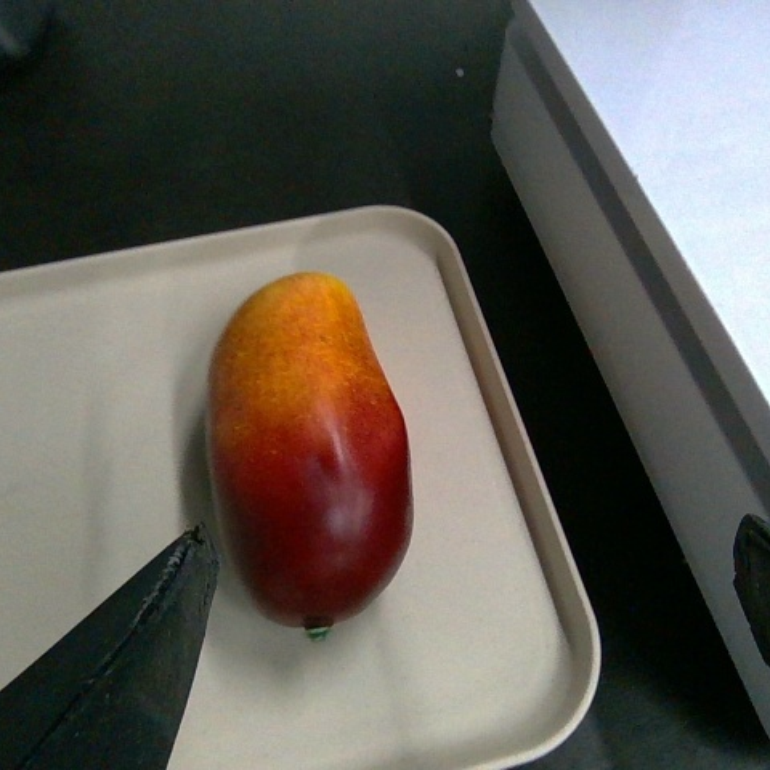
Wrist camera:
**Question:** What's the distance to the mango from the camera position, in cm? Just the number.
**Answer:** 17.8

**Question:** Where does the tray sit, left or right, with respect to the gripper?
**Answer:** left

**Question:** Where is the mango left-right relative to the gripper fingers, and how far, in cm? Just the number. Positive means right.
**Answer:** -3.8

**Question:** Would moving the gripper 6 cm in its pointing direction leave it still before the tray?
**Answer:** Yes

